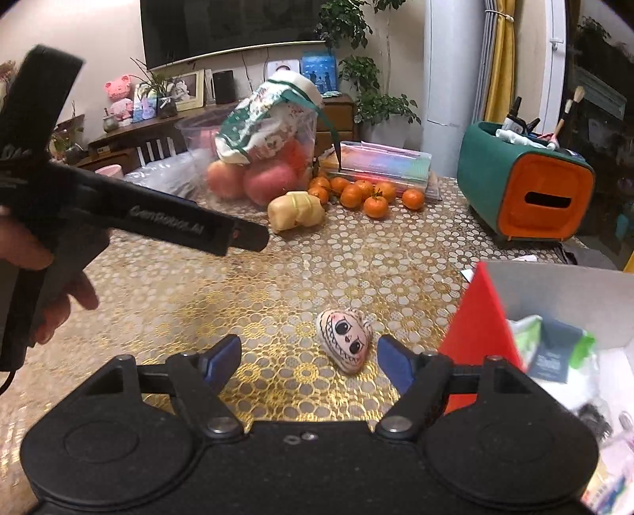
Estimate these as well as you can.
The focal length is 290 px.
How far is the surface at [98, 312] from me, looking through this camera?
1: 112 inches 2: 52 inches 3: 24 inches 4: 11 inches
4
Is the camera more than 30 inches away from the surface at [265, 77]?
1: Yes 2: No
1
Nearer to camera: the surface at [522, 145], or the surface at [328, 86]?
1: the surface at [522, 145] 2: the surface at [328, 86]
1
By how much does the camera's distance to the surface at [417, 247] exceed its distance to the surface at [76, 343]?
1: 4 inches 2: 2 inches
1
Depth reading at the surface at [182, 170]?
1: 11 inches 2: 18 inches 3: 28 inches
2
